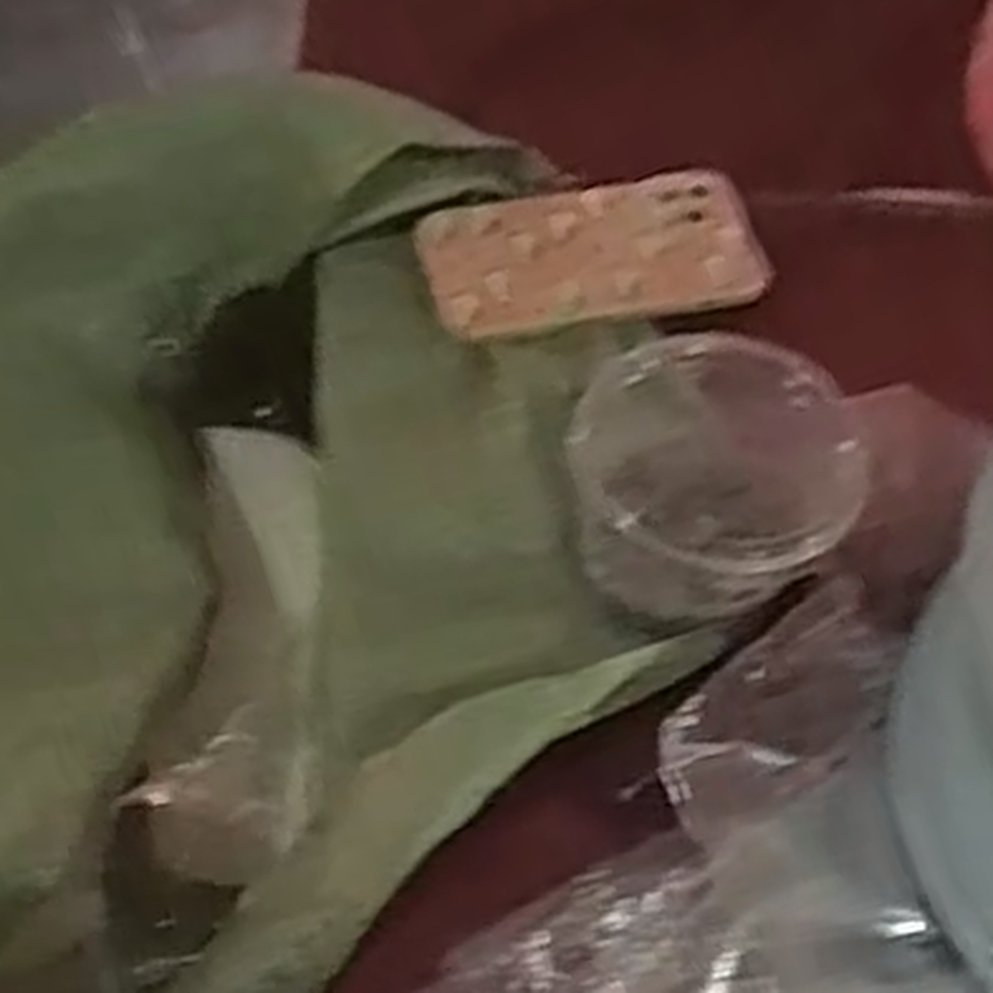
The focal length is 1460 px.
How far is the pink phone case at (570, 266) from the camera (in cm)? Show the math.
Edges: (426, 284), (755, 231)
Physical size ≈ 16.0 cm
Size in the image = √((755 − 426)² + (284 − 231)²) = 333 px
Depth = focal length × physical size / size in the image = 1460 × 16.0 / 333 = 70.2 cm
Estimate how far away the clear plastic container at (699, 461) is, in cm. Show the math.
Edges: (567, 470), (869, 470)
Physical size ≈ 12.6 cm
Size in the image = 869 − 567 = 302 px
Depth = focal length × physical size / size in the image = 1460 × 12.6 / 302 = 60.9 cm
